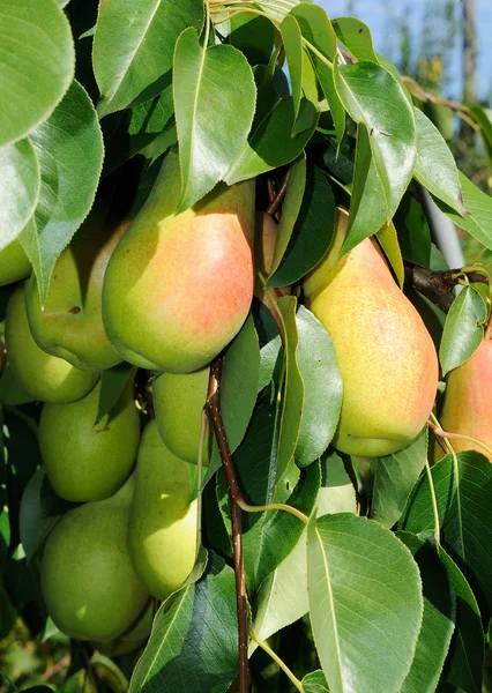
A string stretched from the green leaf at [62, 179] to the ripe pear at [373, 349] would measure 18 centimetres.
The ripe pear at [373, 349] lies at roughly 63 centimetres from the camera.
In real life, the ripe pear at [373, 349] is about 12 centimetres long.
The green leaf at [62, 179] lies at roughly 53 centimetres from the camera.
